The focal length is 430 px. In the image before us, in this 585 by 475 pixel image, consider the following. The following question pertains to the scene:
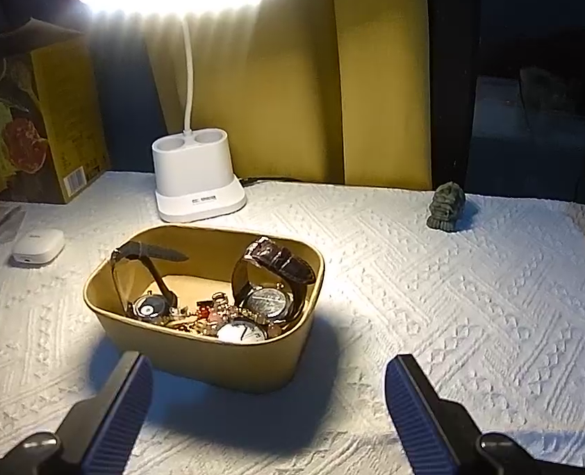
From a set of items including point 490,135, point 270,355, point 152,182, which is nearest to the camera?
point 270,355

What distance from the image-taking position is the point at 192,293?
0.347 meters

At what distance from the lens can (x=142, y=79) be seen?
545 mm

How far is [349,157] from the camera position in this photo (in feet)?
1.671

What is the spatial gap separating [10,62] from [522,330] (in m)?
0.607

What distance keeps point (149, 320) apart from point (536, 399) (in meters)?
0.288

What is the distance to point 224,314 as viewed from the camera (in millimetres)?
305

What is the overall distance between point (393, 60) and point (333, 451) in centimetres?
36.6

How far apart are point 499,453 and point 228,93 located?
487 millimetres

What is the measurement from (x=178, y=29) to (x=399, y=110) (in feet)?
0.888

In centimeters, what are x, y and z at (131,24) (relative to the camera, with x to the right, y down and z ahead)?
(-21.5, -29.2, 49.8)

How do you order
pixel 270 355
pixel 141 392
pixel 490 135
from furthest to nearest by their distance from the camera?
pixel 490 135 > pixel 270 355 > pixel 141 392

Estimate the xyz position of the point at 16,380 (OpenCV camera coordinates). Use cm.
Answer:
(-21.4, 11.2, 26.7)

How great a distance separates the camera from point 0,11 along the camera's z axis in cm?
47.4

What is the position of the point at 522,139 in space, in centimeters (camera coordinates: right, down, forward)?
(30.2, -12.8, 48.9)

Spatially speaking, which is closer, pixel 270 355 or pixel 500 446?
pixel 500 446

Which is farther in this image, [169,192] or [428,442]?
[169,192]

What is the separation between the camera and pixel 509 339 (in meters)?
0.290

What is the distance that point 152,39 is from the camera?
0.497 metres

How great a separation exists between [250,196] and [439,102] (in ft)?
0.852

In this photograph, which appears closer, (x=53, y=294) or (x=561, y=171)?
(x=53, y=294)

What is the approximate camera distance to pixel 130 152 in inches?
23.66

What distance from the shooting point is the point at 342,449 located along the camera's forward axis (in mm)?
228
